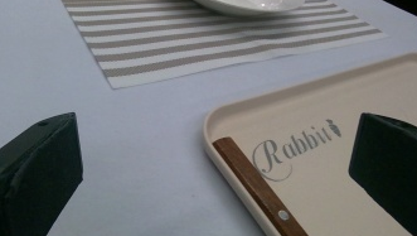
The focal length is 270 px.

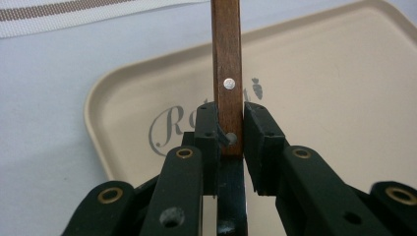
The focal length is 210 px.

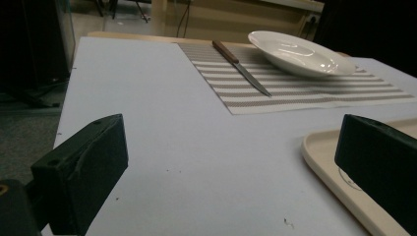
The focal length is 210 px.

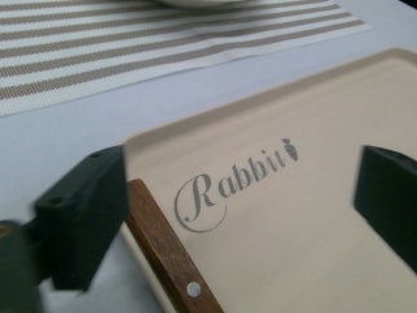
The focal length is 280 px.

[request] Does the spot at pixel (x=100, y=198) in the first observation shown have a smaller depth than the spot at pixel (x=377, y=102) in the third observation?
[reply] yes
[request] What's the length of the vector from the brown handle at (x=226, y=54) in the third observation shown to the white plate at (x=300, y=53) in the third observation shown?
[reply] 19.6 centimetres
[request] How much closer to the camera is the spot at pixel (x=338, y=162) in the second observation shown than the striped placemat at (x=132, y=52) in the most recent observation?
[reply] 7.0 centimetres
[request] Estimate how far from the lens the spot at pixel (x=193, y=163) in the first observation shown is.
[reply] 18.3 centimetres
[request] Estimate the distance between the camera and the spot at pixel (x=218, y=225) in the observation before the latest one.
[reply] 14.2 centimetres
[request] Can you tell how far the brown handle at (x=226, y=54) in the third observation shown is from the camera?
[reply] 39.6 centimetres
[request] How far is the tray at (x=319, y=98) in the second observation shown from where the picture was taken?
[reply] 19.0 centimetres
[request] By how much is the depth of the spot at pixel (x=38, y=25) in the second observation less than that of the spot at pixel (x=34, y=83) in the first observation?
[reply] 4.6 centimetres
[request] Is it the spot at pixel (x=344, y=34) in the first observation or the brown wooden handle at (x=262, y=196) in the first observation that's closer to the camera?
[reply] the brown wooden handle at (x=262, y=196) in the first observation
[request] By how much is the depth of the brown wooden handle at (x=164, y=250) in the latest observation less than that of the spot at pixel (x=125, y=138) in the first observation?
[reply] 5.9 centimetres
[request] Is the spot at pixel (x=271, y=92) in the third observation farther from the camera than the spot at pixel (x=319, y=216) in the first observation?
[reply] yes
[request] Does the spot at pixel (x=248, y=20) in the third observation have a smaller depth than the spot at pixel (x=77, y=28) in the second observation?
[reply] no
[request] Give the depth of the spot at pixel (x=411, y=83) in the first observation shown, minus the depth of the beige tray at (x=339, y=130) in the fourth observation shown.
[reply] 12.1 centimetres
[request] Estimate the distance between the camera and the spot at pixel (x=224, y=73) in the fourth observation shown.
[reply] 24.8 centimetres
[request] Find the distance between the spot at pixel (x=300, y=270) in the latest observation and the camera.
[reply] 14.5 centimetres
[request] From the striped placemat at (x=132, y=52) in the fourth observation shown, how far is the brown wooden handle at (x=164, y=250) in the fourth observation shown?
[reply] 17.8 centimetres
